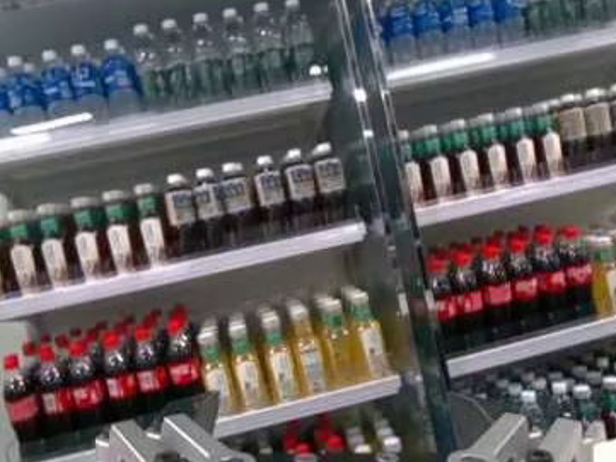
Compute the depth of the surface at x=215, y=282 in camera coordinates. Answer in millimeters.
1522 millimeters
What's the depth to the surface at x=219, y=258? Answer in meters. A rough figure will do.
1.24 meters
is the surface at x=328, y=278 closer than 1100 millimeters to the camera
No
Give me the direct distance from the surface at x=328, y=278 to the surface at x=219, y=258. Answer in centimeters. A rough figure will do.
40 centimeters
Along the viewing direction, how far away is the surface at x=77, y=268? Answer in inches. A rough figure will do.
50 inches
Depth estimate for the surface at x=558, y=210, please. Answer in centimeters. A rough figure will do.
172 centimeters
